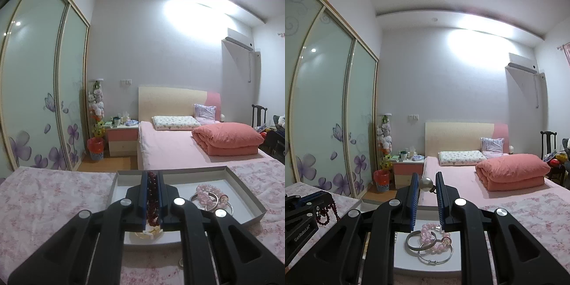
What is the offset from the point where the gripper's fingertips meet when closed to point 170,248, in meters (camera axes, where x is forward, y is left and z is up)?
(0.035, -0.032, -0.137)

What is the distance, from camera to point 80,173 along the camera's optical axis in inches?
15.13

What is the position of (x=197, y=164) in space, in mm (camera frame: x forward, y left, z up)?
(1006, -443, -179)

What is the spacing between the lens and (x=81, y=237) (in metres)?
0.046

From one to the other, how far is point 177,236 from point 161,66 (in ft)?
7.319

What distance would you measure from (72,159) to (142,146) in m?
0.966

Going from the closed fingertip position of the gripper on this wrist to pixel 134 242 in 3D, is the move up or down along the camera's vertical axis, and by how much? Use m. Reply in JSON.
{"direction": "down", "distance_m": 0.137}

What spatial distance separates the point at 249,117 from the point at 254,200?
3026 millimetres

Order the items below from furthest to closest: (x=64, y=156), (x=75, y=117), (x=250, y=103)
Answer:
(x=250, y=103) > (x=75, y=117) > (x=64, y=156)

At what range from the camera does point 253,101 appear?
214.7 cm

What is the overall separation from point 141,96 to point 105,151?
1.033m

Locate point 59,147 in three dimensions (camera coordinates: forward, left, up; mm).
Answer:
(1311, 941, -51)

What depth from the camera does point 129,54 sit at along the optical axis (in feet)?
5.987

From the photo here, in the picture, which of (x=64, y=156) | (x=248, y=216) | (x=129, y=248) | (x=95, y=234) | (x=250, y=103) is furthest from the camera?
(x=250, y=103)

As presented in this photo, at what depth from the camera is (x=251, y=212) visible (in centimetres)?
20.1

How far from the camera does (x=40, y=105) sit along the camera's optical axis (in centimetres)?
93.9

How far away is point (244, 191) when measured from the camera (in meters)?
0.253

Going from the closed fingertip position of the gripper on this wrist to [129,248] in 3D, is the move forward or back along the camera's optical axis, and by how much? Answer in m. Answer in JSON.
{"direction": "forward", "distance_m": 0.031}

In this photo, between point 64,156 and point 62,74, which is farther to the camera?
point 64,156

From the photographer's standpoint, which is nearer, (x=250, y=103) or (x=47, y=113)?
(x=47, y=113)

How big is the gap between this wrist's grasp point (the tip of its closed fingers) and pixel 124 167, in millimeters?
1682

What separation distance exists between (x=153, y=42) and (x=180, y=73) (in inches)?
27.22

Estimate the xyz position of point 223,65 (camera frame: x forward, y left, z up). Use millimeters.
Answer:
(1897, -1499, 1468)

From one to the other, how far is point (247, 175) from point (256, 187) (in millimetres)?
69

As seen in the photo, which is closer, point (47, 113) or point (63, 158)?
point (47, 113)

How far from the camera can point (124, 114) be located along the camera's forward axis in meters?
2.117

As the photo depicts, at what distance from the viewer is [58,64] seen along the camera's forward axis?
1046mm
